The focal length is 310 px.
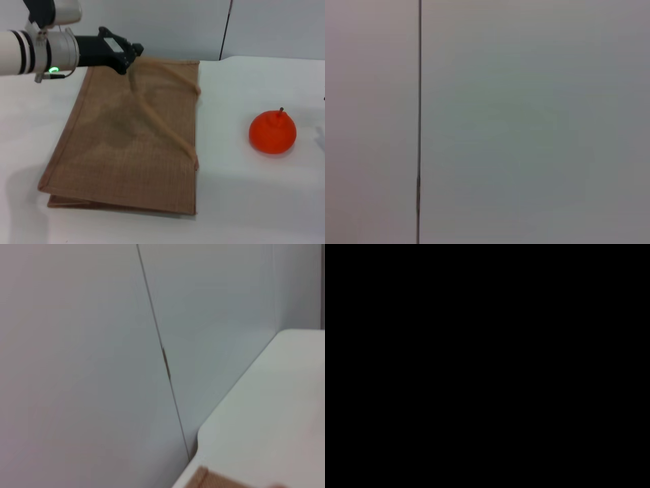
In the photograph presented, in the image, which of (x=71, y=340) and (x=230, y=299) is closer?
(x=71, y=340)

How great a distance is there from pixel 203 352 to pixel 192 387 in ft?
0.185

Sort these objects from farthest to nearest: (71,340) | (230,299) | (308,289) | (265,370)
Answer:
(308,289) > (265,370) > (230,299) > (71,340)

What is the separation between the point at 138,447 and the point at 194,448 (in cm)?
13.4

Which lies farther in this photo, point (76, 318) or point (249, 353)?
point (249, 353)

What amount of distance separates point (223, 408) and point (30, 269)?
1.253 feet

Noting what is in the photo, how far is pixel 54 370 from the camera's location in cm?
27.7

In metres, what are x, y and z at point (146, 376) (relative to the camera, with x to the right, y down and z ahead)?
(-0.016, 0.011, 0.374)

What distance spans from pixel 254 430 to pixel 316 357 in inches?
9.35

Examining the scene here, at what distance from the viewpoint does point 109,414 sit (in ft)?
1.102

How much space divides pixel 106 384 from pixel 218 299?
25.4 centimetres

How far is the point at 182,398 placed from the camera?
0.443 metres

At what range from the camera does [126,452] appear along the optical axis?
0.364m

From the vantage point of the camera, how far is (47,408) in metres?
0.277

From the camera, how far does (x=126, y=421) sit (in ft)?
1.175

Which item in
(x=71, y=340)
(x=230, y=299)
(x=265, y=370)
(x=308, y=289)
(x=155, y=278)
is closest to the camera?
(x=71, y=340)

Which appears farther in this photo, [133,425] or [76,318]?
[133,425]

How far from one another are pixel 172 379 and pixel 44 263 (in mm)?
220

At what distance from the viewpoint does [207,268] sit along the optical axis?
1.483 feet

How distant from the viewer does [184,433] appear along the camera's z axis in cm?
45.8

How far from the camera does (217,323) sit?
1.627 ft

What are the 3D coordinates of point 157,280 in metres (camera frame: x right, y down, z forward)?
(-0.002, -0.103, 0.370)

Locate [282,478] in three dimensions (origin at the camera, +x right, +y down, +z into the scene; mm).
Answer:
(150, 135, 381)
